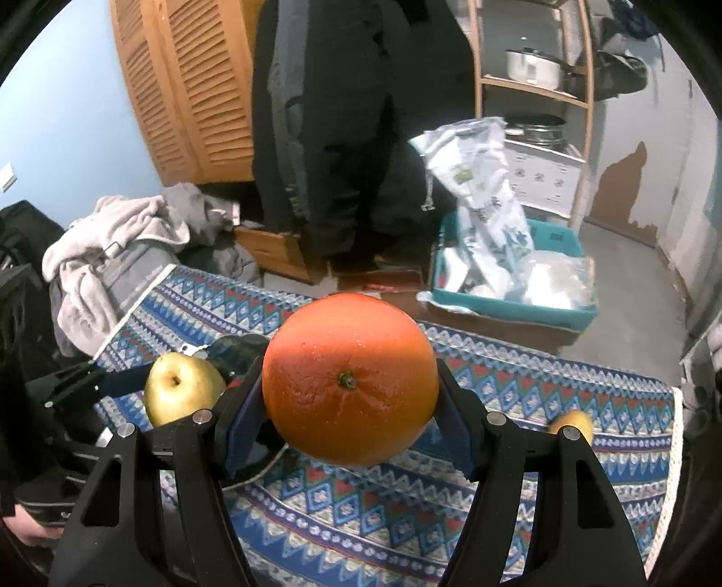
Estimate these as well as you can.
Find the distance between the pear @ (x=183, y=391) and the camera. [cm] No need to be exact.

13 cm.

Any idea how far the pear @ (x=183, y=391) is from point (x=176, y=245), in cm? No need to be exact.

66 cm.

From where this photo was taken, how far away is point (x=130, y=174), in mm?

869 mm.

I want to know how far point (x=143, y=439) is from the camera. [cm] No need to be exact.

6 cm.

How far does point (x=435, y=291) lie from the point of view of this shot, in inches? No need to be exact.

19 in.

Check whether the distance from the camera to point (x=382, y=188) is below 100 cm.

Yes.

